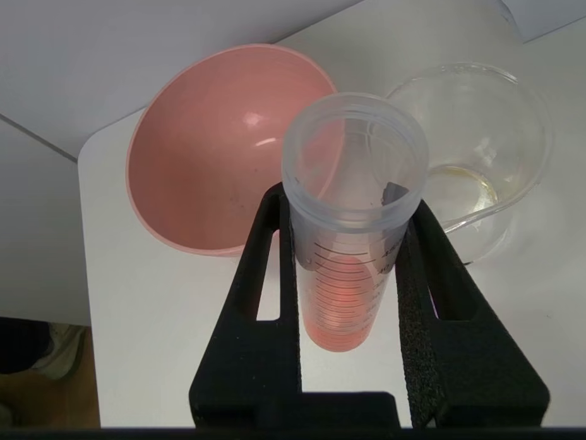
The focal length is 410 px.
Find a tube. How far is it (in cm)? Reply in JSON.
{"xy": [341, 301], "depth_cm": 12.5}
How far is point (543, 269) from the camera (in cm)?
25.3
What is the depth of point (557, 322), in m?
0.24
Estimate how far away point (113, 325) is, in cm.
32.4
